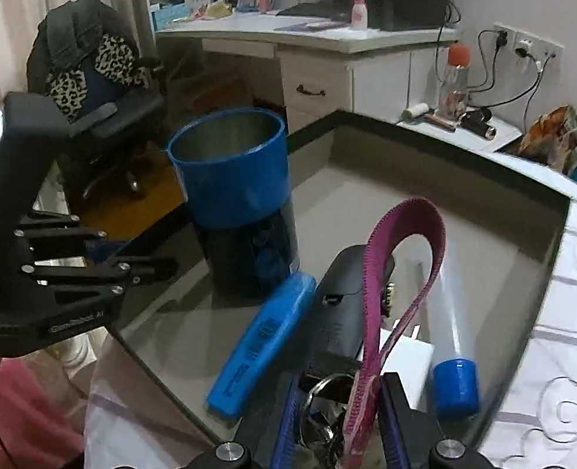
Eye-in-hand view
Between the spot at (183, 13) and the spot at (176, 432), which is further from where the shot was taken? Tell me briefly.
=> Looks like the spot at (183, 13).
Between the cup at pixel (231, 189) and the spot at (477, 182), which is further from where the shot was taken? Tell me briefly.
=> Looks like the spot at (477, 182).
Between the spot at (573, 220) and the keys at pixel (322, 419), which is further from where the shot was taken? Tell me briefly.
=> Looks like the spot at (573, 220).
